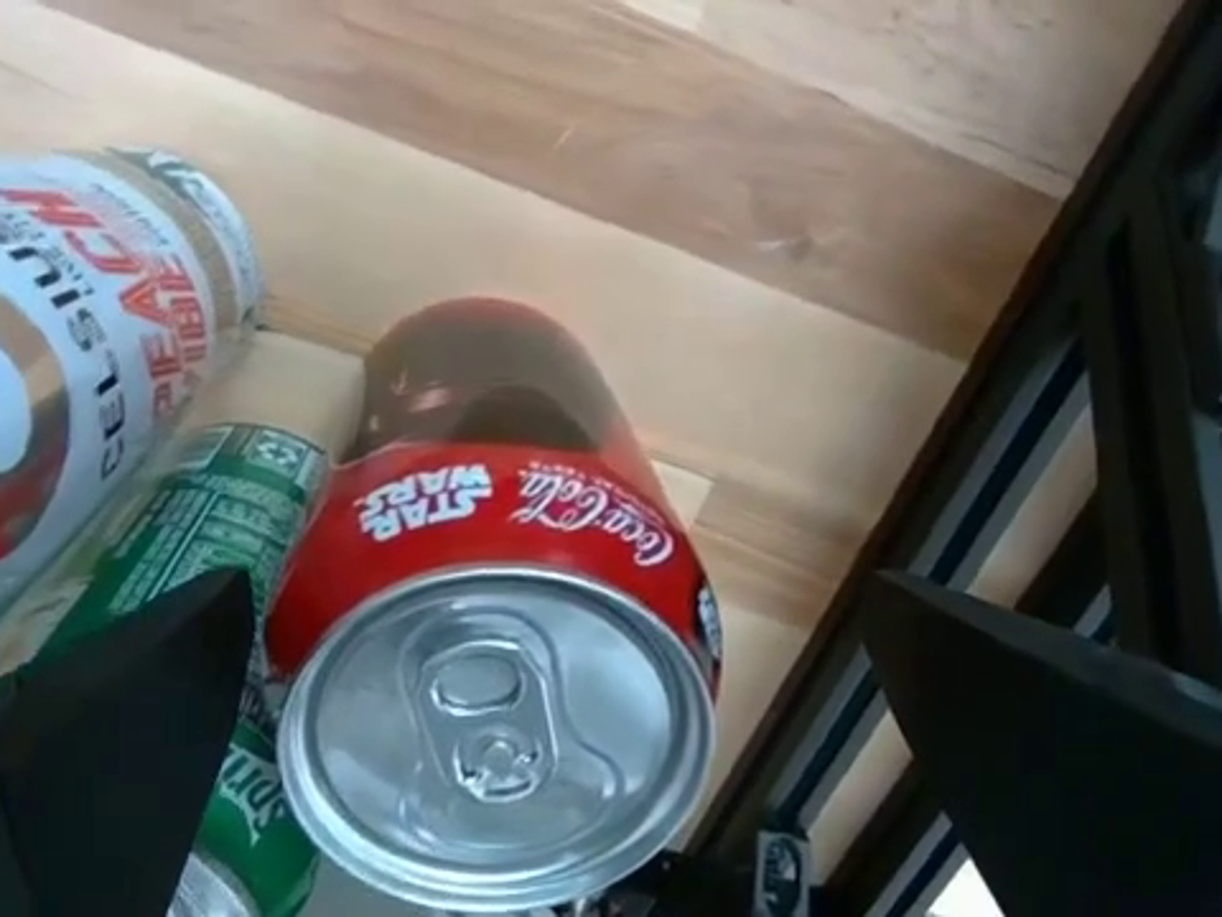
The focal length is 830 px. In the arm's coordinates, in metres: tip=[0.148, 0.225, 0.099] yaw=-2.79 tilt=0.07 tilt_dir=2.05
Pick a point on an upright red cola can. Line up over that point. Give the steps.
Upright red cola can: pixel (500, 676)
Spot straight below the gripper: (582, 596)
Gap right in the image ≈ -0.011 m
Gap up in the image ≈ -0.007 m
Image right, in the arm's axes = (cos(yaw), sin(yaw)) = (cos(-2.79), sin(-2.79)) = (-0.939, -0.344)
Image up, in the arm's axes = (-sin(yaw), cos(yaw)) = (0.344, -0.939)
Move = gap right * image right + gap up * image up = -0.011 * (-0.939, -0.344) + (-0.007) * (0.344, -0.939) = (0.008, 0.010) m
Goal = tip + move = (0.148, 0.225) + (0.008, 0.010) = (0.156, 0.235) m
Distance to move = sqrt(0.008^2 + 0.010^2) = 0.013 m
Already lined up (within 0.02 m)? 0.013 < 0.02, so yes
